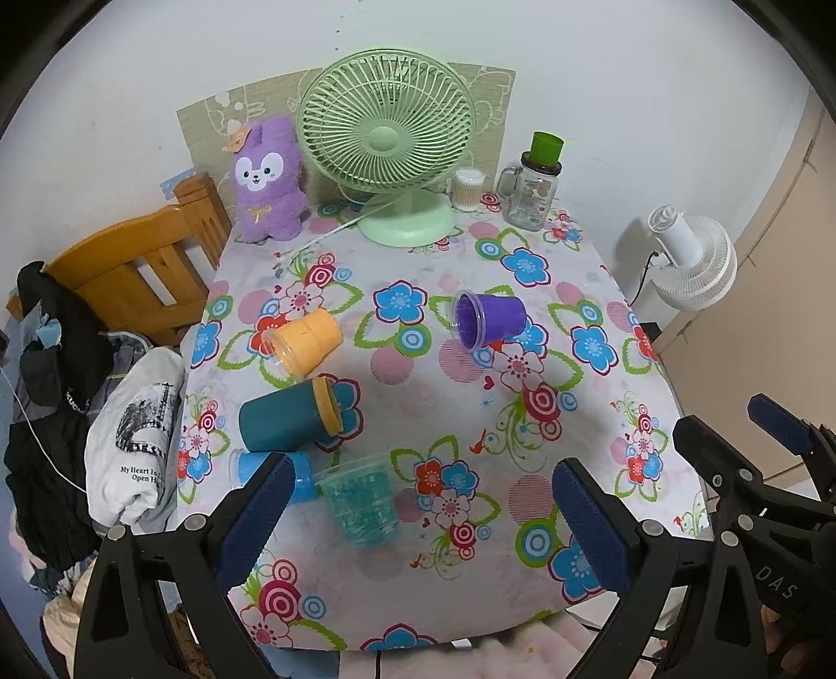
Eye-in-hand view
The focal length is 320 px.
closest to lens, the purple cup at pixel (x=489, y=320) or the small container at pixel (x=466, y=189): purple cup
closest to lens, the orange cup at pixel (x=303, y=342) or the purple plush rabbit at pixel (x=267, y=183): orange cup
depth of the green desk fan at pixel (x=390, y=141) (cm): 30
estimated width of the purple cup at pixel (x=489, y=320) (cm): 6
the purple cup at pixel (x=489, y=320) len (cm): 9
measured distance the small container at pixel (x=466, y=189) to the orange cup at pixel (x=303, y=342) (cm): 41
